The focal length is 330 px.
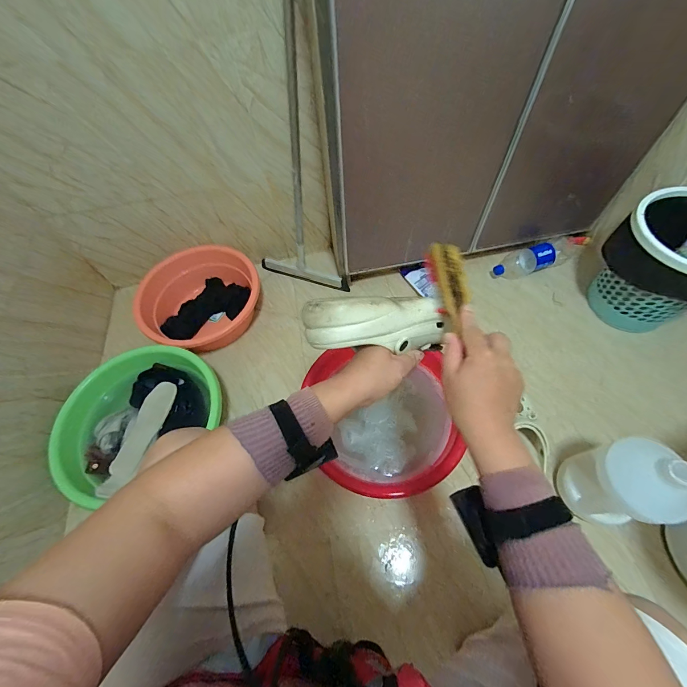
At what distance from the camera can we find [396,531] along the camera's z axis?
2.297 feet

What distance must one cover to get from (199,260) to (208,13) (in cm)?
57.2

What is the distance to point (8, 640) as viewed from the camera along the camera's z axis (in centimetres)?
16.8

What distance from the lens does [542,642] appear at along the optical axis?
243mm

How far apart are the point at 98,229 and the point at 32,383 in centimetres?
43.1

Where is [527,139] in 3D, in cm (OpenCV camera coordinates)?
(50.3, -55.6, 89.1)

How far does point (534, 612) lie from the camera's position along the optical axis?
0.25 m

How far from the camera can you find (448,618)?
23.98 inches

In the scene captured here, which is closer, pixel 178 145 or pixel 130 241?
pixel 178 145

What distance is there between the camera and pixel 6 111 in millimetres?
647

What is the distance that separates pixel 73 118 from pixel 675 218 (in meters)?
1.38

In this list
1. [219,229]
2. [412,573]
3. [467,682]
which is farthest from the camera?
[219,229]

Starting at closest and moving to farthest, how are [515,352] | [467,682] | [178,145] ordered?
1. [467,682]
2. [178,145]
3. [515,352]

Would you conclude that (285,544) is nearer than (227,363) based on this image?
Yes

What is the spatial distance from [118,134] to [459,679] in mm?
1094

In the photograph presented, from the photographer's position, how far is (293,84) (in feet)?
2.10

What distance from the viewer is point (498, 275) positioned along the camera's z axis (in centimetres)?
98.1

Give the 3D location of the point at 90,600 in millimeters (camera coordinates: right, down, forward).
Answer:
(-165, 168, 213)

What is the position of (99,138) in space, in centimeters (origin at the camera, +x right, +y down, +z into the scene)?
(-53.8, -45.2, 72.1)

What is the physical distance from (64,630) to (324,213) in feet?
3.27

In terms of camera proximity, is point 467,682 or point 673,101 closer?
point 467,682

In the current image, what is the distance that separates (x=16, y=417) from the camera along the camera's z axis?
673 mm

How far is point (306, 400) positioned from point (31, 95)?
2.763 ft
